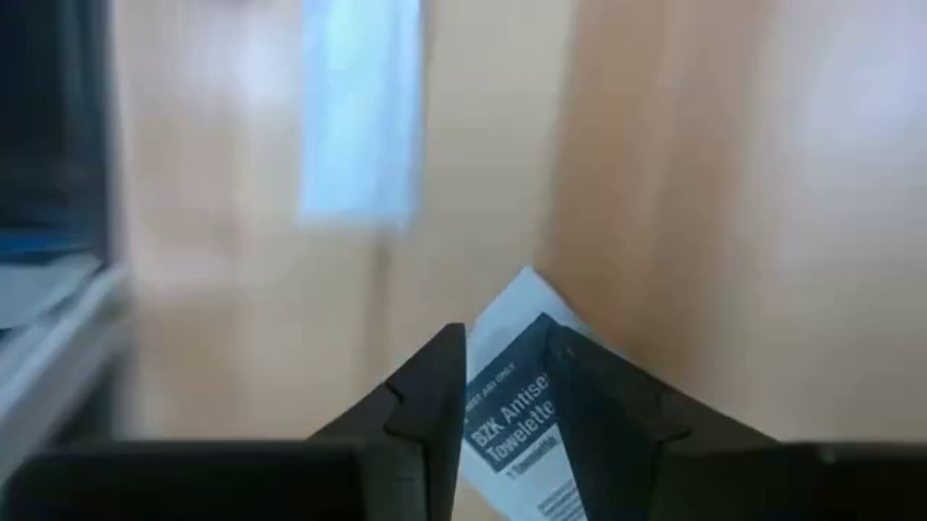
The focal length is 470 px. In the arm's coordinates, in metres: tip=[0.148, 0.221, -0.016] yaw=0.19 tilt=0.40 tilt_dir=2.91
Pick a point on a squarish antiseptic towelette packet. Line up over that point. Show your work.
Squarish antiseptic towelette packet: pixel (525, 413)
Where the gripper would land: (511, 342)
Error right in the picture ~ 0.006 m
Error up in the picture ~ -0.013 m
Picture right, in the arm's axes = (cos(yaw), sin(yaw)) = (cos(0.19), sin(0.19)) = (0.982, 0.189)
Picture up, in the arm's axes = (-sin(yaw), cos(yaw)) = (-0.189, 0.982)
Move = error right * picture right + error up * picture up = 0.006 * (0.982, 0.189) + (-0.013) * (-0.189, 0.982) = (0.008, -0.012) m
New position = tip + move = (0.148, 0.221) + (0.008, -0.012) = (0.156, 0.209) m
Distance to move = sqrt(0.008**2 + (-0.012)**2) = 0.014 m
Lined up already (within 0.02 m)? 0.014 < 0.02, so yes
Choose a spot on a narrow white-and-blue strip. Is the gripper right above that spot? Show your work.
Narrow white-and-blue strip: pixel (359, 107)
Where the gripper would land: (511, 342)
Error right in the picture ~ -0.033 m
Error up in the picture ~ 0.052 m
Picture right, in the arm's axes = (cos(yaw), sin(yaw)) = (cos(0.19), sin(0.19)) = (0.982, 0.189)
Picture up, in the arm's axes = (-sin(yaw), cos(yaw)) = (-0.189, 0.982)
Move = error right * picture right + error up * picture up = -0.033 * (0.982, 0.189) + 0.052 * (-0.189, 0.982) = (-0.042, 0.045) m
New position = tip + move = (0.148, 0.221) + (-0.042, 0.045) = (0.106, 0.266) m
Distance to move = sqrt((-0.042)**2 + 0.045**2) = 0.062 m
Lined up (within 0.02 m)? 0.062 >= 0.02, so no
